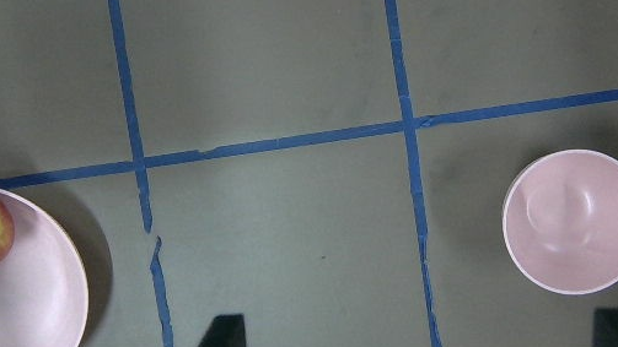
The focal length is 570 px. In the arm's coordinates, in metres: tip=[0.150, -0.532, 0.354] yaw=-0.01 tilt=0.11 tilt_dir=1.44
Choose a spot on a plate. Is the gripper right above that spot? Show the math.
Plate: at (576, 210)
Where the gripper would land: (386, 184)
Offset right in the picture ≈ 0.170 m
Offset up in the picture ≈ -0.026 m
Picture right, in the arm's axes = (cos(yaw), sin(yaw)) = (cos(-0.01), sin(-0.01)) = (1.000, -0.010)
Picture up, in the arm's axes = (-sin(yaw), cos(yaw)) = (0.010, 1.000)
Move = offset right × picture right + offset up × picture up = 0.170 × (1.000, -0.010) + (-0.026) × (0.010, 1.000) = (0.170, -0.028) m
Target = tip + move = (0.150, -0.532) + (0.170, -0.028) = (0.320, -0.560) m
Length of the move = √(0.170² + (-0.028)²) = 0.172 m
Lined up (within 0.02 m)? 0.172 ≥ 0.02, so no
